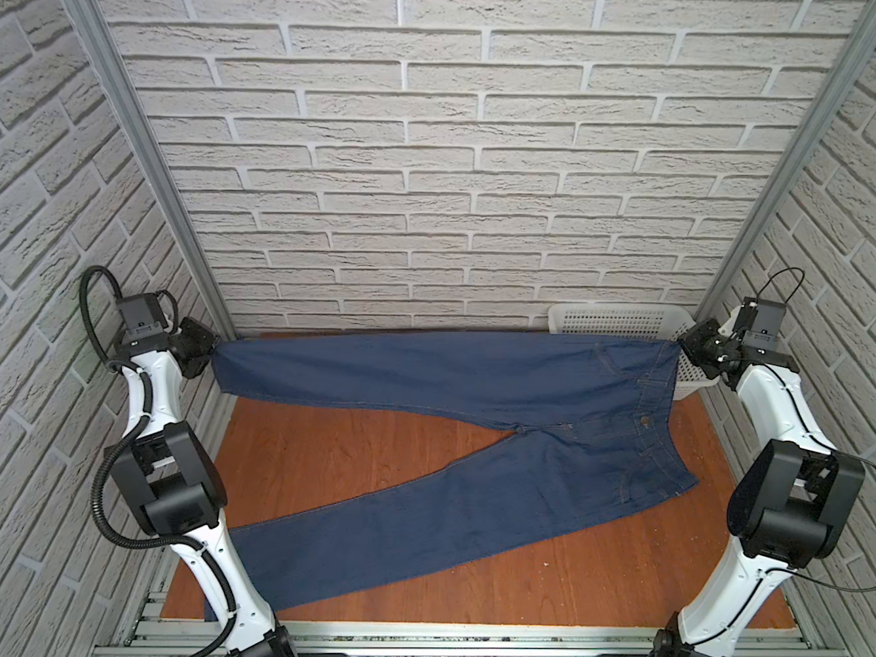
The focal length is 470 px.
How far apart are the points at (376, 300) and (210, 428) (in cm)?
49.6
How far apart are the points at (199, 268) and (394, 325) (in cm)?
47.0
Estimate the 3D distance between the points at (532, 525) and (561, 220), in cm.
64.4
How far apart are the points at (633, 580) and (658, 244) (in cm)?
72.2
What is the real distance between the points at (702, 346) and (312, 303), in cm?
86.8
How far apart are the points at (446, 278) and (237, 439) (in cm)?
60.6
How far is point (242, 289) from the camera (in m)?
1.15
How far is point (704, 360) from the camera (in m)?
0.85
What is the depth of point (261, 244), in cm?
106.6
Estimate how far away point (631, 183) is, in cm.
96.5
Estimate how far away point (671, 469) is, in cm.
100.7
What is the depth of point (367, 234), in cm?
105.5
